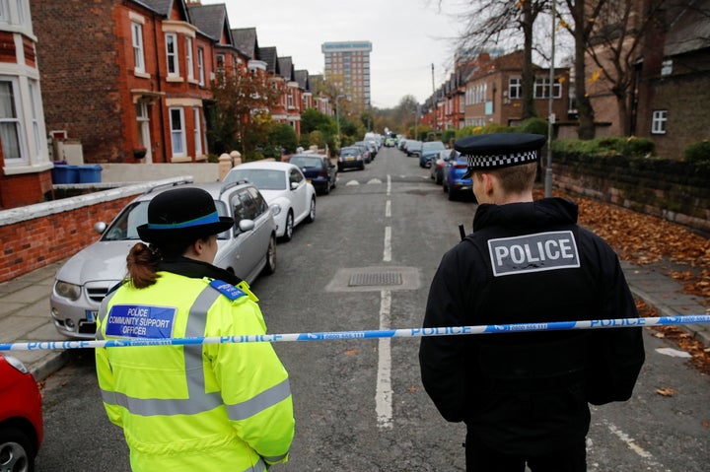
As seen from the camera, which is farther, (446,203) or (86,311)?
(446,203)

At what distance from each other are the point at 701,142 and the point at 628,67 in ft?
63.5

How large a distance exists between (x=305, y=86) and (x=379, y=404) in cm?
6889

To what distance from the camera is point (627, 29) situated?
35.2 metres

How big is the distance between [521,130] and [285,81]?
34.2m

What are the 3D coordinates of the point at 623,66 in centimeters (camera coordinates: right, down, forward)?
(1747, -1103, 3591)

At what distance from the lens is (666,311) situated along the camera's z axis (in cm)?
714

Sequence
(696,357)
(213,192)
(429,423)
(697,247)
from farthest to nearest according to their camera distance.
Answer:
1. (697,247)
2. (213,192)
3. (696,357)
4. (429,423)

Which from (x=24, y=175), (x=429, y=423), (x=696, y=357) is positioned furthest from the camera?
(x=24, y=175)

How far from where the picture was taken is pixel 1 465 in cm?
343

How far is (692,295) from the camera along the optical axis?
25.5ft

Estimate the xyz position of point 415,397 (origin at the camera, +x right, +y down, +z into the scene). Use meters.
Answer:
(0.56, 1.49, 5.09)

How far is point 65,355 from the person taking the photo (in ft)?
20.5

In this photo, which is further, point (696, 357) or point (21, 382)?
point (696, 357)

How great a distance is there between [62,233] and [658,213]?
1311 centimetres

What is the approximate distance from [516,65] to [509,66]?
2.21ft

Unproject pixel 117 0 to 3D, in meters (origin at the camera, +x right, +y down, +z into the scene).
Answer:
(-9.37, -9.32, 21.83)

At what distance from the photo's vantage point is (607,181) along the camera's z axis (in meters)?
16.1

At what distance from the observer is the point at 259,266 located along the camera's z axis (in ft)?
29.7

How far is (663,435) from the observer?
4375 millimetres

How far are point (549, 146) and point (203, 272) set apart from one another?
62.3ft

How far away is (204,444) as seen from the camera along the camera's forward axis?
6.77 feet

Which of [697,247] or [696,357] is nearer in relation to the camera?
[696,357]
